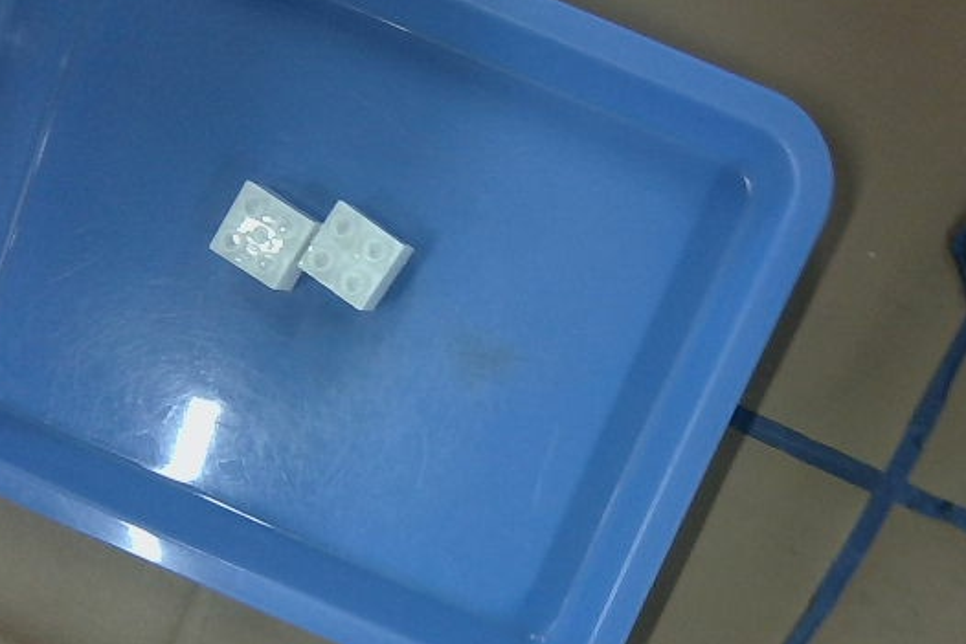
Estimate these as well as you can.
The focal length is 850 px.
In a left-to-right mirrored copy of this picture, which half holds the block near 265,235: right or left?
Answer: right
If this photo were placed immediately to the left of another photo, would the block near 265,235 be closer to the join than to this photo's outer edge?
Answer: no
